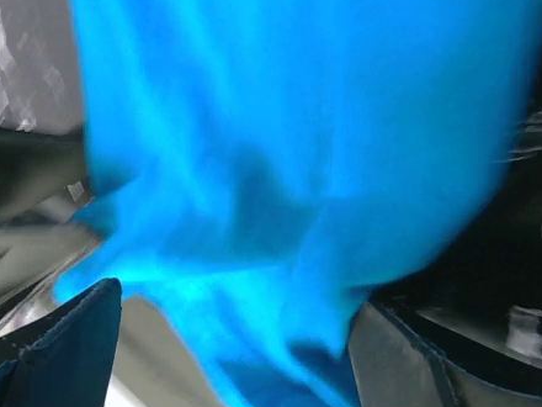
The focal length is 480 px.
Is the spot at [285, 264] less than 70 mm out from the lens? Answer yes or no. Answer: no
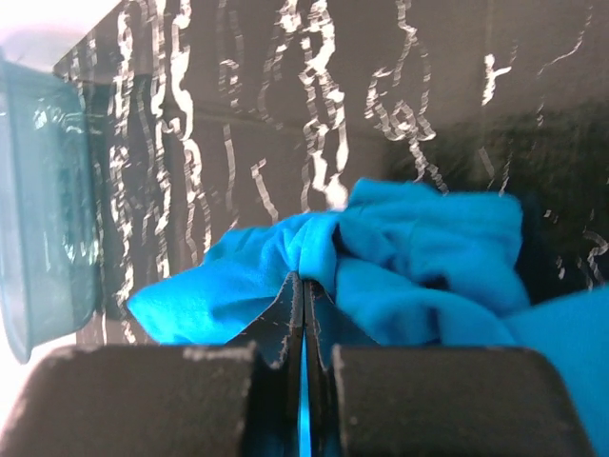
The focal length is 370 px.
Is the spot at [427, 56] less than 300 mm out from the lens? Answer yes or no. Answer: yes
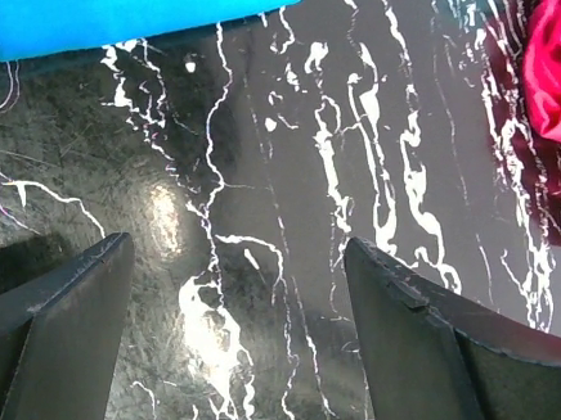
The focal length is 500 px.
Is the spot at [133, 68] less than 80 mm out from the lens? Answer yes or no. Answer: no
